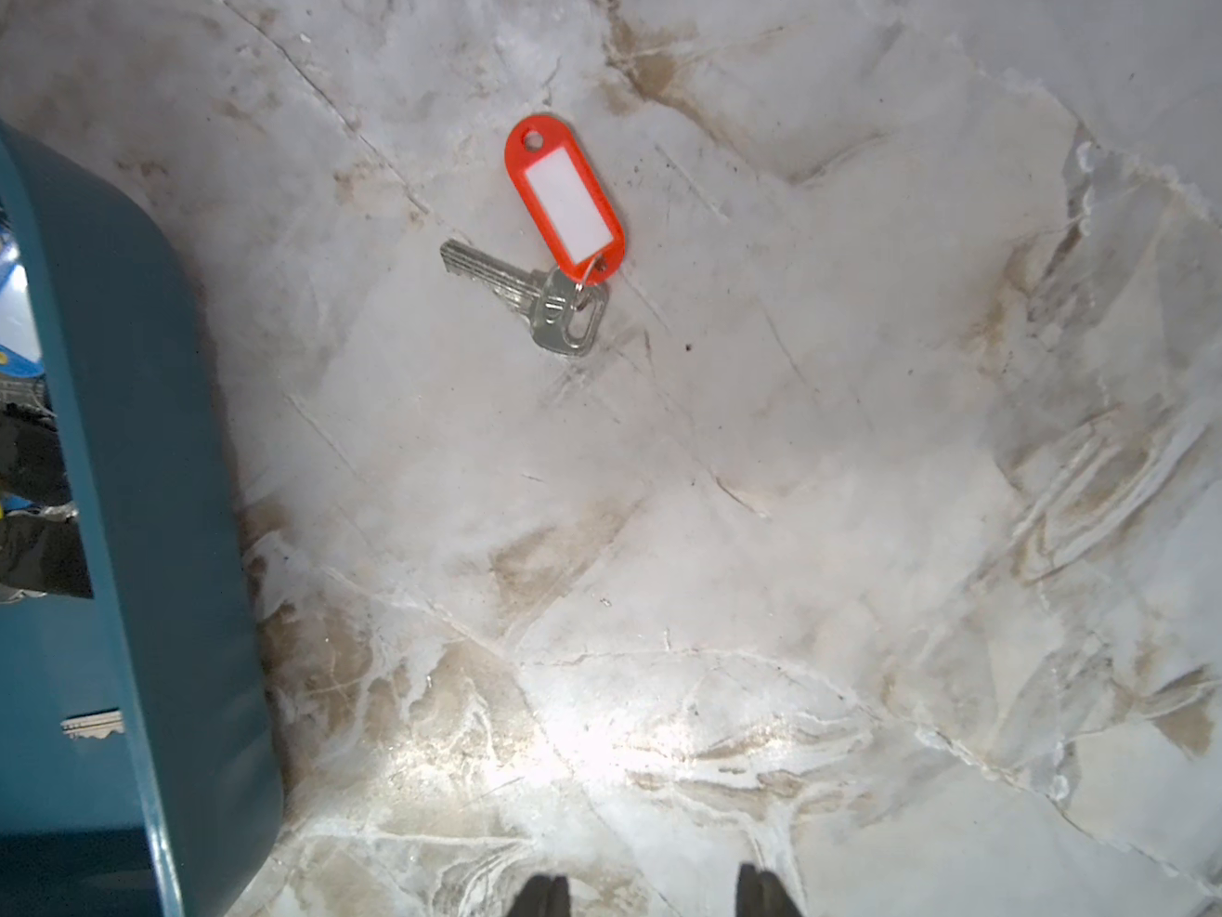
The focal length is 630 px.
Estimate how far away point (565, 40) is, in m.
0.185
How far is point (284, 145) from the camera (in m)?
0.191
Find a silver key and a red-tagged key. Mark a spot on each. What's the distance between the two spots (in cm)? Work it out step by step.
Silver key: pixel (540, 294), depth ≈ 19.6 cm
Red-tagged key: pixel (547, 163), depth ≈ 18.8 cm
Difference in the image plane ≈ 3.4 cm
Depth difference = 19.6 - 18.8 = 0.8 cm
Distance = sqrt(difference in the image plane^2 + depth difference^2) = sqrt(3.4^2 + 0.8^2) = 3.5 cm
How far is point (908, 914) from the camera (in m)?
0.226
